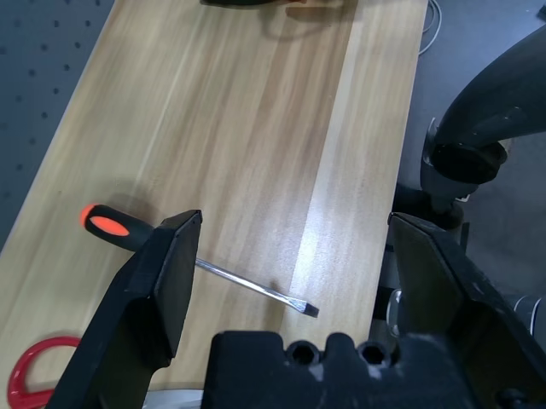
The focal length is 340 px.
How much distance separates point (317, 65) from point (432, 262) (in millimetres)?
211

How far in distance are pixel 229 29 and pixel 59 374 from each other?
0.294 metres

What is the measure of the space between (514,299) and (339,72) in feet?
0.698

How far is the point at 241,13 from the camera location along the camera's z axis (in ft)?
0.959

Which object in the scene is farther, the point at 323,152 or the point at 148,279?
the point at 323,152

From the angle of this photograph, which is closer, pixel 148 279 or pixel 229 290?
pixel 148 279

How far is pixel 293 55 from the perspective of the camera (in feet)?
0.881

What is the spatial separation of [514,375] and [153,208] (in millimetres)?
231

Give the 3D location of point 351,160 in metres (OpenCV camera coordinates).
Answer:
(0.055, -0.031, 0.233)

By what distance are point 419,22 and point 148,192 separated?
0.798 ft

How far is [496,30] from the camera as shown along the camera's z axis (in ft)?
2.776

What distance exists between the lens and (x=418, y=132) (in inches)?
31.87

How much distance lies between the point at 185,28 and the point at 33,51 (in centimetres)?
12.0

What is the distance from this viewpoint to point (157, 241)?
0.099 metres

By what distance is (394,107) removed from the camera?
23.9 cm

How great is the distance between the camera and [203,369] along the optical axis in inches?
8.27

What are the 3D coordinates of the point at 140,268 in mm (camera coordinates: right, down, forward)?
(-34, 17, 88)

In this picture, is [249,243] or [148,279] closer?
[148,279]

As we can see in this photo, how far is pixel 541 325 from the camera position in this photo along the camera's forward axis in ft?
0.720

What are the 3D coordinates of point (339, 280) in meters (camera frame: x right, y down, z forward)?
(0.042, 0.047, 0.211)

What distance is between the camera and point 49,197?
0.272 metres
